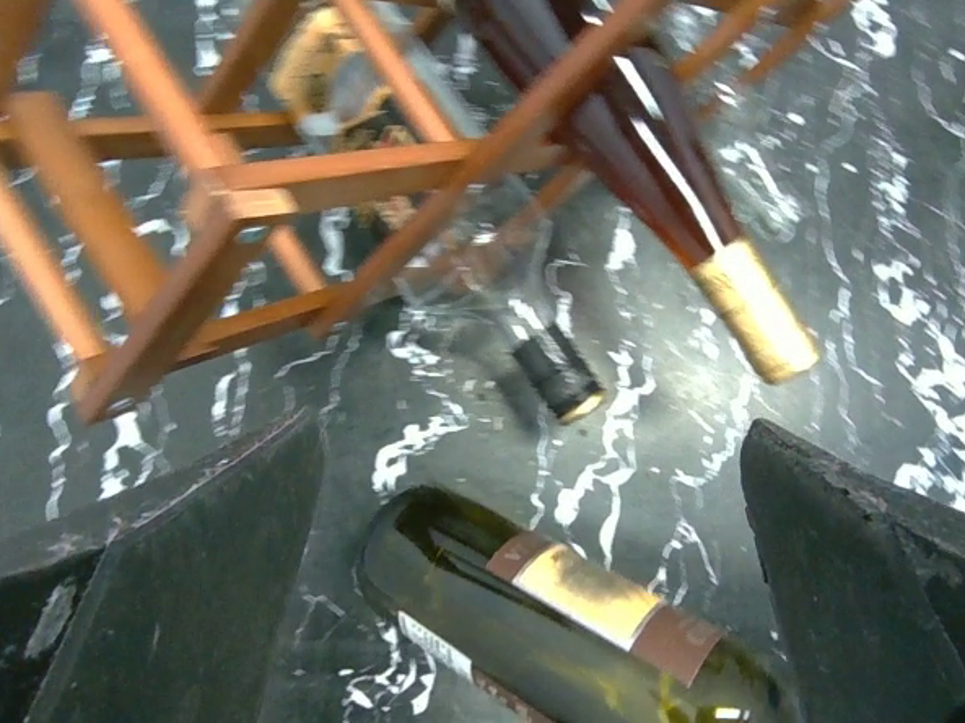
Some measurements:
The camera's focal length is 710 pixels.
- does the wine bottle at (534,621) fall within 0.3 metres of gripper tips
(Y/N)
- Y
